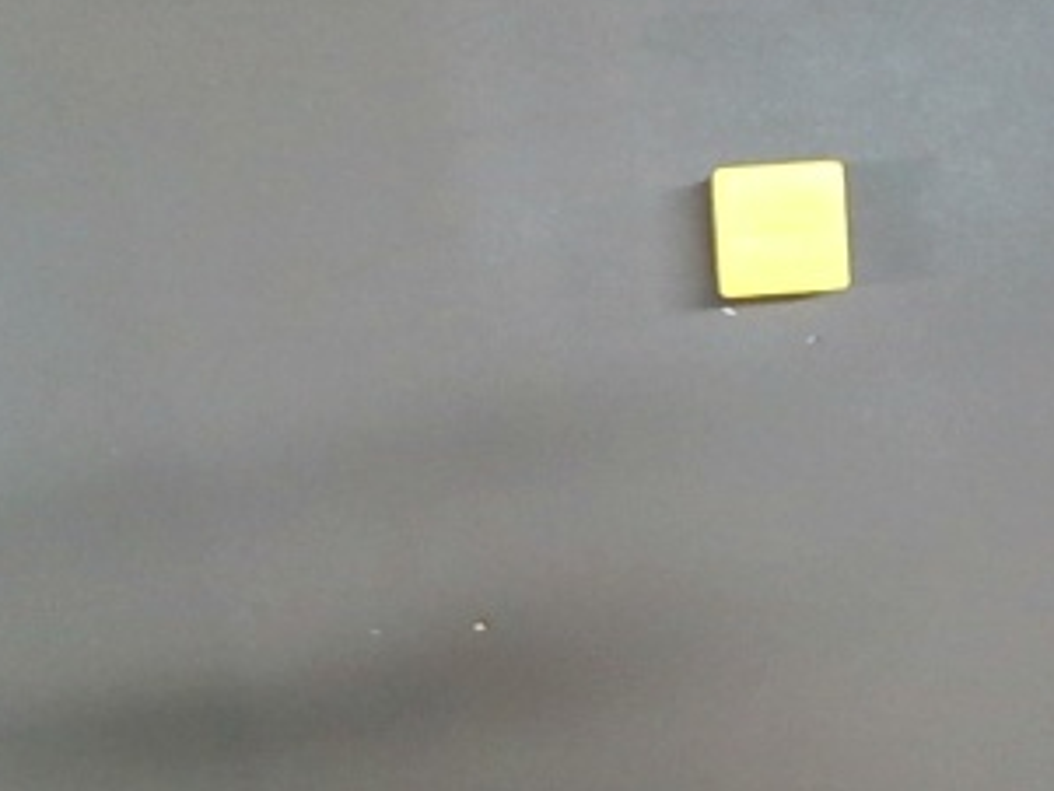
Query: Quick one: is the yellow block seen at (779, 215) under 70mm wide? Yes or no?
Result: Yes.
